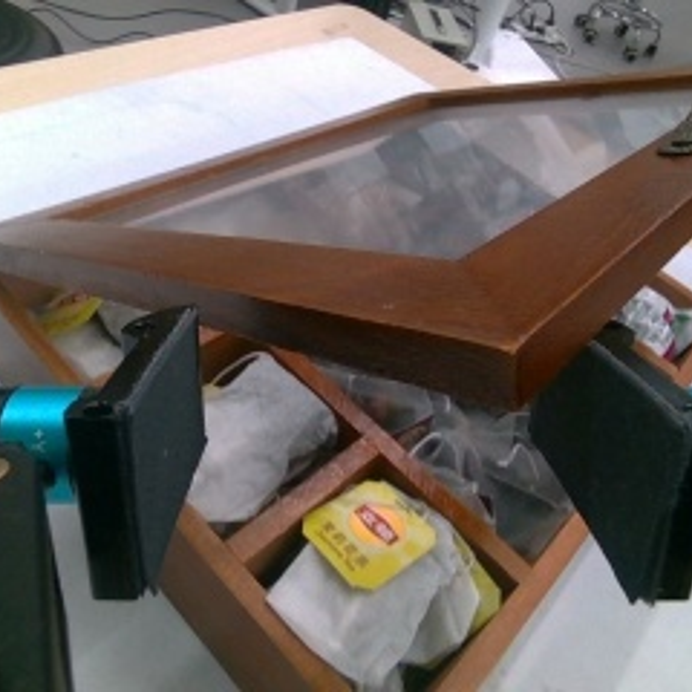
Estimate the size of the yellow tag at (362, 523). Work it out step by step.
Physical span ≈ 2.6 cm
Opposite edges: (342, 496), (399, 572)
Span in pixels = √((399 − 342)² + (572 − 496)²) = 95 px
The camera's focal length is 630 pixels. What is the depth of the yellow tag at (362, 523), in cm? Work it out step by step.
Depth = focal length × physical span / span in pixels = 630 × 2.6 / 95 = 17.2 cm
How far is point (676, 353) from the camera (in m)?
0.280
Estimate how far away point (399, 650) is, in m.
0.154
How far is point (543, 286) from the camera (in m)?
0.079
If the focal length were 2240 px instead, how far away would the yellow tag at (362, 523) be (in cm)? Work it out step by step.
Depth = focal length × physical span / span in pixels = 2240 × 2.6 / 95 = 61.3 cm
